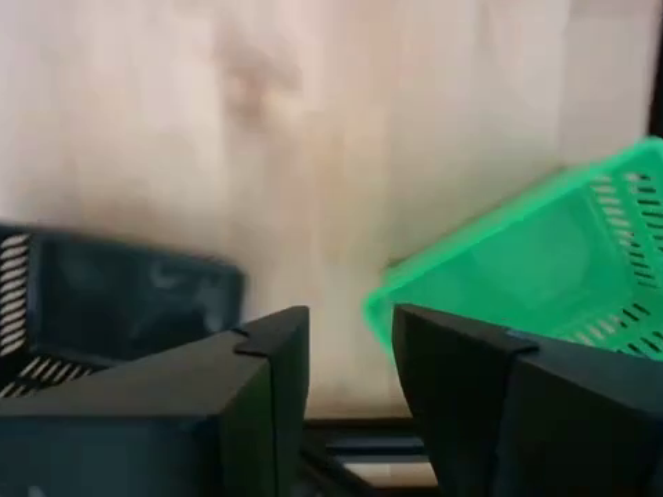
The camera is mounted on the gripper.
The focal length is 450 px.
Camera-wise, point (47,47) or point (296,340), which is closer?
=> Point (296,340)
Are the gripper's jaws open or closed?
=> Open, with a gap between them
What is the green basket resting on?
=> The green basket is resting on a light wooden surface.
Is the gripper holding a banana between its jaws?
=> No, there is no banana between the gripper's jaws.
